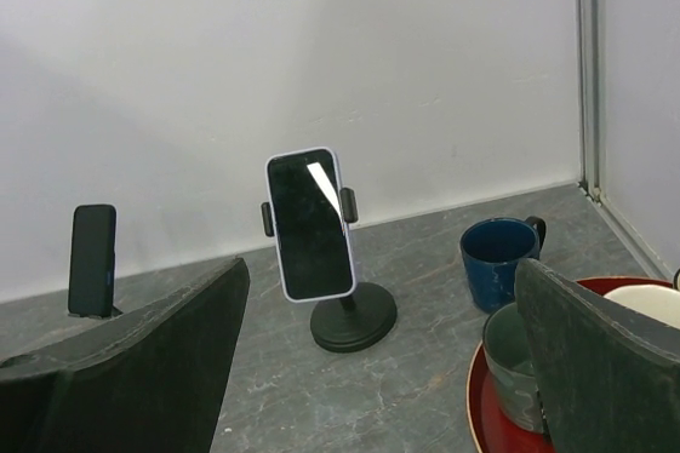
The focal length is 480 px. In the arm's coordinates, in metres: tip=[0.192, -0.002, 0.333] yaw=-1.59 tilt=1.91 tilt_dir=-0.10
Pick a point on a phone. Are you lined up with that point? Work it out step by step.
Phone: at (310, 229)
Going straight down, the gripper lands: below the picture
Gap right in the picture ≈ -0.107 m
Gap up in the picture ≈ 0.276 m
Picture right, in the arm's axes = (cos(yaw), sin(yaw)) = (cos(-1.59), sin(-1.59)) = (-0.019, -1.000)
Picture up, in the arm's axes = (-sin(yaw), cos(yaw)) = (1.000, -0.019)
Move = gap right × picture right + gap up × picture up = -0.107 × (-0.019, -1.000) + 0.276 × (1.000, -0.019) = (0.278, 0.102) m
New position = tip + move = (0.192, -0.002) + (0.278, 0.102) = (0.470, 0.100) m
Distance to move = √(0.278² + 0.102²) = 0.296 m
Lined up (within 0.02 m)? 0.296 ≥ 0.02, so no
